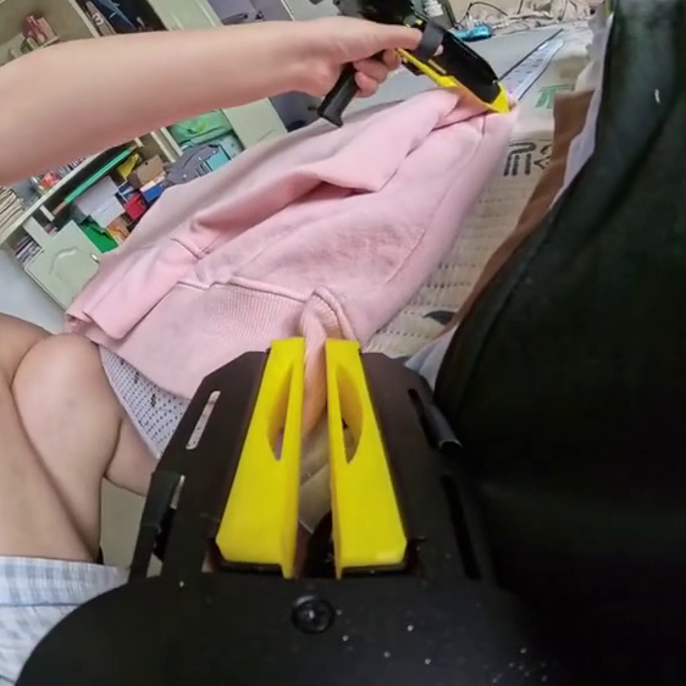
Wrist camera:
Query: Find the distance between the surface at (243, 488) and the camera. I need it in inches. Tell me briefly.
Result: Its depth is about 2.6 inches.
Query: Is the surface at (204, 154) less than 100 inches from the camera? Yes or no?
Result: Yes.
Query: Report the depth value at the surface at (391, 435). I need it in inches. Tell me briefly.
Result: The camera is 3.2 inches from the surface at (391, 435).
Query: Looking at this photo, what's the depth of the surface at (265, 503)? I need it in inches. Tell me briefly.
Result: That's 2.5 inches.
